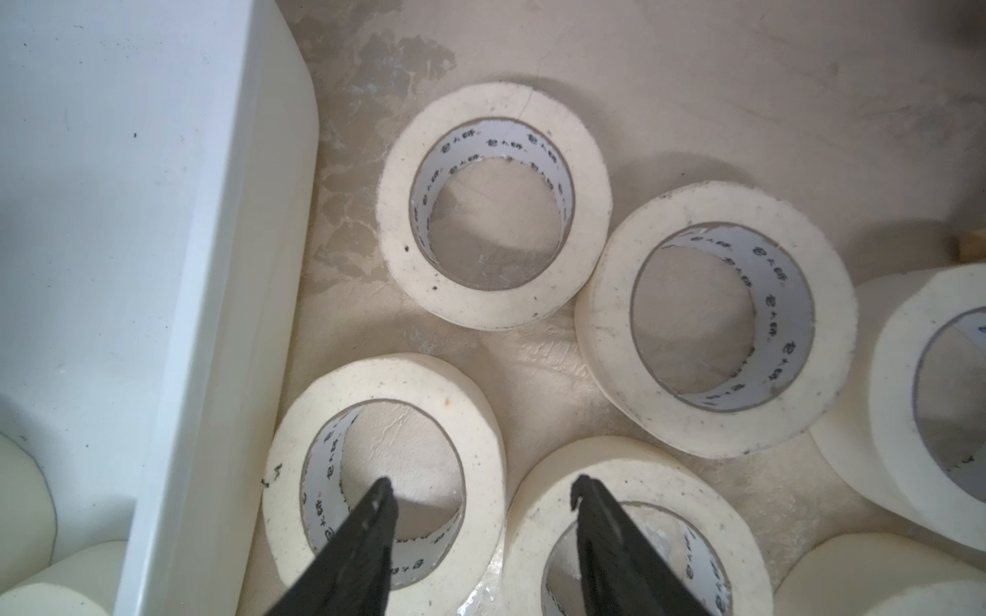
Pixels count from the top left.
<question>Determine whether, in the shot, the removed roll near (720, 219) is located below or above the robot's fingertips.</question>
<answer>In the shot, the removed roll near (720, 219) is above the robot's fingertips.</answer>
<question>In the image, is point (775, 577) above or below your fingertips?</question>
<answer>In the image, point (775, 577) is below the fingertips.</answer>
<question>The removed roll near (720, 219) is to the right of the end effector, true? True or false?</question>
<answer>True</answer>
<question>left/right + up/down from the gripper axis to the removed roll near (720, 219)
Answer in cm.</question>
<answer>Move 10.7 centimeters right and 4.9 centimeters up.</answer>
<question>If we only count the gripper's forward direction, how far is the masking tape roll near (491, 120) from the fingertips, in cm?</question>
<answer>Something like 13.0 centimeters.</answer>
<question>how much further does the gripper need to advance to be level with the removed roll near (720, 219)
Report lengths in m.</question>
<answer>About 0.099 meters, forward only.</answer>
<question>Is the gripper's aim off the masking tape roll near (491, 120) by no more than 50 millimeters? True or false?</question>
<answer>False</answer>
